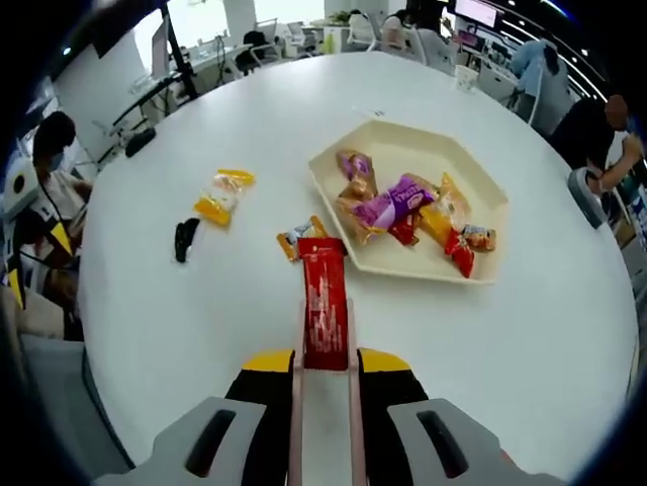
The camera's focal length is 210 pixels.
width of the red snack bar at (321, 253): 1.0 inches
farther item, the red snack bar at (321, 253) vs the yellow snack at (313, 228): the yellow snack
